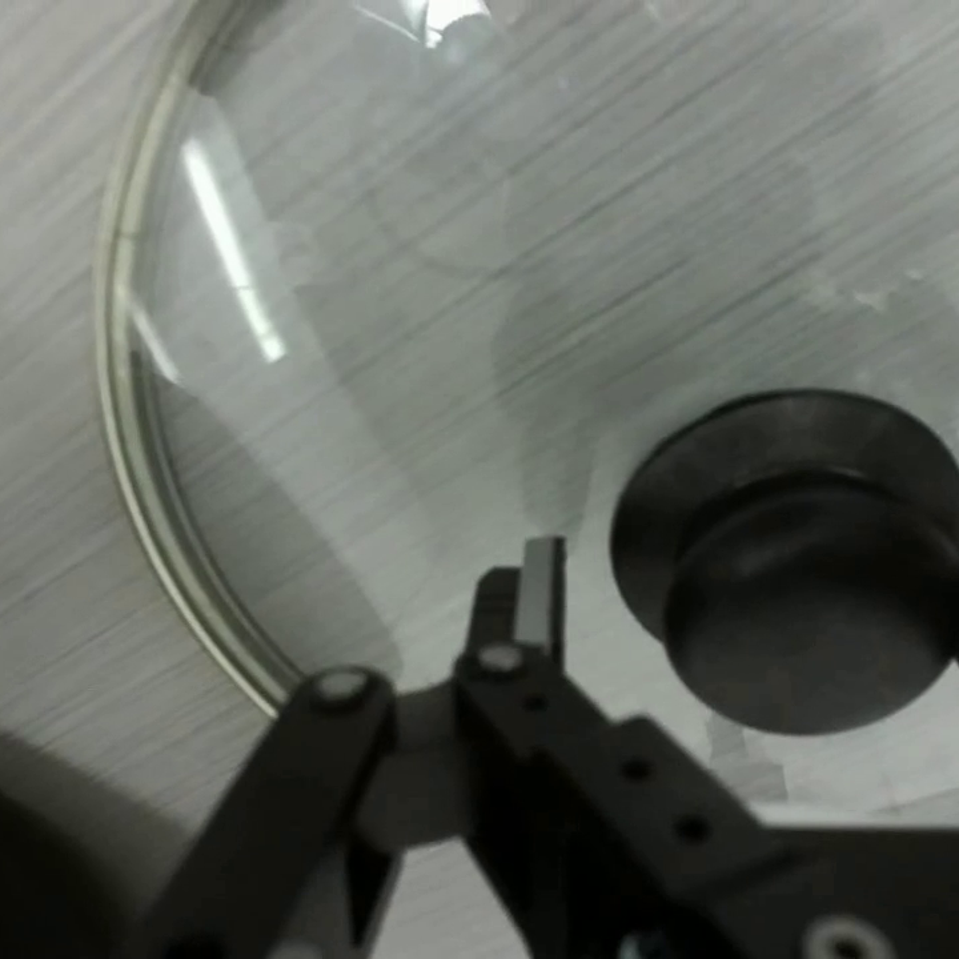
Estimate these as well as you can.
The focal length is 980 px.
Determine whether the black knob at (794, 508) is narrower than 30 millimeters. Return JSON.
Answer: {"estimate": false}
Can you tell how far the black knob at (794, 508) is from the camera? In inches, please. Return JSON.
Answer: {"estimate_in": 6.3}
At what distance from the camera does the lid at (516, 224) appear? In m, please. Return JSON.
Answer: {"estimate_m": 0.171}
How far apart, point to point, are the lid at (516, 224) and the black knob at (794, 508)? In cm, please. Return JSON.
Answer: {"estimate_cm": 6.9}
